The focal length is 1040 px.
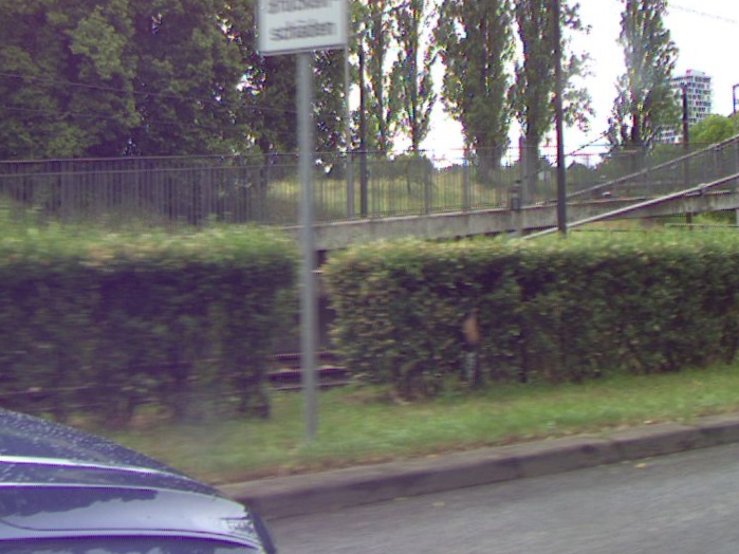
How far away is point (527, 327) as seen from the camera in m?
10.5

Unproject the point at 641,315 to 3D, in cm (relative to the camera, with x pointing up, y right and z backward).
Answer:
(-34, 263, -1154)

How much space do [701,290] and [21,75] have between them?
31.1m

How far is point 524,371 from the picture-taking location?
10.5m

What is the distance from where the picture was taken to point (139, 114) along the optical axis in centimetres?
4200

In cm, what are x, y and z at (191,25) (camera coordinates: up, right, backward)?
(994, -724, -4205)

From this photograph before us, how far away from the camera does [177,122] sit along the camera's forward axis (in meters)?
42.2

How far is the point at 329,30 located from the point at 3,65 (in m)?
35.3

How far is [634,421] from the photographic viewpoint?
800cm

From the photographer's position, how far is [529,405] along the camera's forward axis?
7952mm

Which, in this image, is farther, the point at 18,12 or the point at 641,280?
the point at 18,12

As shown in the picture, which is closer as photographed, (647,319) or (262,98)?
(647,319)

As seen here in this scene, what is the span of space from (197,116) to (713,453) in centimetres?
3723

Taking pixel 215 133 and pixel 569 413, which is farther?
pixel 215 133

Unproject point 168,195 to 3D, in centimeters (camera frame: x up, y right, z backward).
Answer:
(325, -832, -4266)

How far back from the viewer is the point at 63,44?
136 ft

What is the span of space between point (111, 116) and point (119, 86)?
46.8 inches

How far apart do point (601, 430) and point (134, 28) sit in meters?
38.5

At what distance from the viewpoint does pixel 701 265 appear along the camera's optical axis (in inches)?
484

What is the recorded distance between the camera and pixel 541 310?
34.5 feet

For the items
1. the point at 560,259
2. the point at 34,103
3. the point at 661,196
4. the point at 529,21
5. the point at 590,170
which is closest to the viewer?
the point at 560,259

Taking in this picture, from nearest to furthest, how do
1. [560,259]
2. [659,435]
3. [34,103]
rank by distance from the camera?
[659,435] < [560,259] < [34,103]

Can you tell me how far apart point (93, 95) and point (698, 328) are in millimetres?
30817
